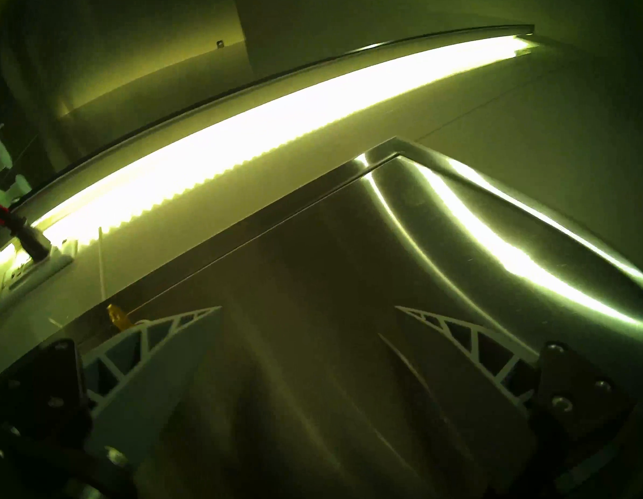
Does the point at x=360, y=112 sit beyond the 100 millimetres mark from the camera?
Yes
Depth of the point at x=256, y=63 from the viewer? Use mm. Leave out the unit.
831
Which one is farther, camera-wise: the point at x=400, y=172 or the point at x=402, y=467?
point at x=400, y=172
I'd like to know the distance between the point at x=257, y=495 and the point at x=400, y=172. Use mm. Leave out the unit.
234
